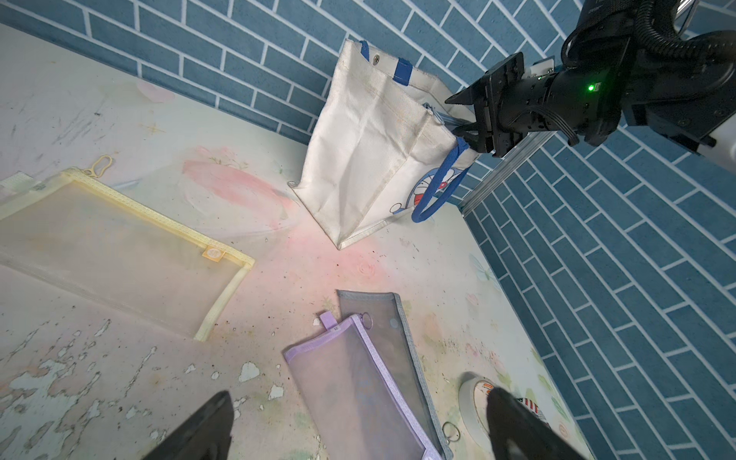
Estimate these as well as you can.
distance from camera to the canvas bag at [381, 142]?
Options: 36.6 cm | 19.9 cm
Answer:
36.6 cm
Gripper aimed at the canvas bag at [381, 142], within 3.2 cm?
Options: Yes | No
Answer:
No
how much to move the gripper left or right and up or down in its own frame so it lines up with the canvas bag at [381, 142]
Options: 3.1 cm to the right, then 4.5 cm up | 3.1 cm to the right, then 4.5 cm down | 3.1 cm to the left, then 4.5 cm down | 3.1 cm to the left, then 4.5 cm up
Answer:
3.1 cm to the right, then 4.5 cm up
